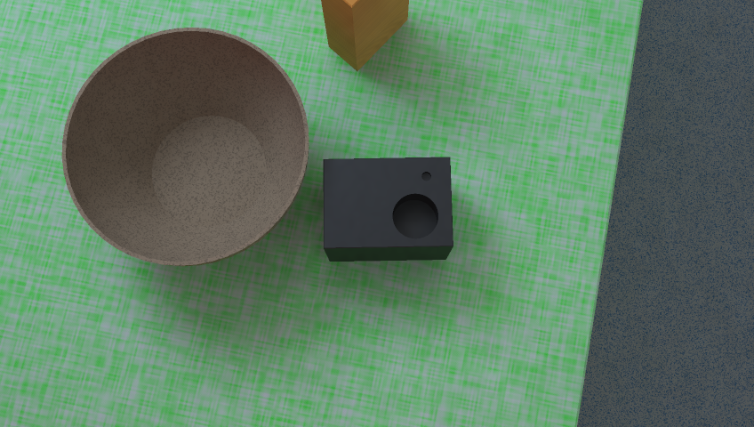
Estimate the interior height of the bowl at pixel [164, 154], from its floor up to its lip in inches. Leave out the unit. 3
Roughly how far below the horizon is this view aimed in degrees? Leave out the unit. 79
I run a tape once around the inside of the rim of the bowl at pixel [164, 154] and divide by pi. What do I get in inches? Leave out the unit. 6
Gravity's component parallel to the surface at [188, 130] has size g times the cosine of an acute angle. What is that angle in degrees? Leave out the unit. 90
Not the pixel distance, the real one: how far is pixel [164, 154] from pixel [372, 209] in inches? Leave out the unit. 7
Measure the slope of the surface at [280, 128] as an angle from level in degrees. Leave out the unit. 57
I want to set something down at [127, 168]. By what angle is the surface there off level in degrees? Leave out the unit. 53
